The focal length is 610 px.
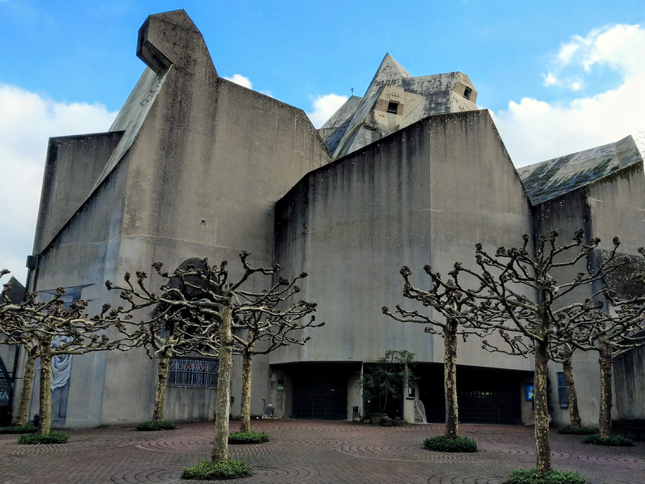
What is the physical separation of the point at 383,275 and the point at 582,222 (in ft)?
31.7

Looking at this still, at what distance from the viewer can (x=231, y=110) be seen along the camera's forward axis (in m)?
32.0

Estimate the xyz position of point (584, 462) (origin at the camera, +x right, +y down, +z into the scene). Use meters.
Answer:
(6.10, 5.12, 13.98)

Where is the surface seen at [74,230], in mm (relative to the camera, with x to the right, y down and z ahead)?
(-11558, -553, 29283)

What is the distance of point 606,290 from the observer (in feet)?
42.4

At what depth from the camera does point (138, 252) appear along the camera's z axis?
27869mm

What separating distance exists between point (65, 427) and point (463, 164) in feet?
67.5

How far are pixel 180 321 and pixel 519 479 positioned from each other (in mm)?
18269

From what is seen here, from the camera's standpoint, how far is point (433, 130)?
92.0ft

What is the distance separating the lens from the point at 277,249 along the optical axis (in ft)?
105

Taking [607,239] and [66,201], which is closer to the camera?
[607,239]

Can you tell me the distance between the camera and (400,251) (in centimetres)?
2724

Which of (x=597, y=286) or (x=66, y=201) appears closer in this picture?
(x=597, y=286)

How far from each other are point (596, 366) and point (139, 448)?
1932 centimetres

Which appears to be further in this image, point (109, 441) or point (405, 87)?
point (405, 87)

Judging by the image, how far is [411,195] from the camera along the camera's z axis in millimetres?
27633

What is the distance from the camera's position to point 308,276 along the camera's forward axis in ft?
92.6

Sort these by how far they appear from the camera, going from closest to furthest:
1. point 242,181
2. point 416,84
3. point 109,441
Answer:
point 109,441, point 242,181, point 416,84

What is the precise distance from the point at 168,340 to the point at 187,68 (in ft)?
53.0

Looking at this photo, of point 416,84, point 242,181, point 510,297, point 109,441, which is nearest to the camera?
point 109,441

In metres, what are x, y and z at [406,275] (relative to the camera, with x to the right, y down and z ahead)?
(1.97, 0.77, 14.19)

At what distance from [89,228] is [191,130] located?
6717mm

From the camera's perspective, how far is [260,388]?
30.3 metres
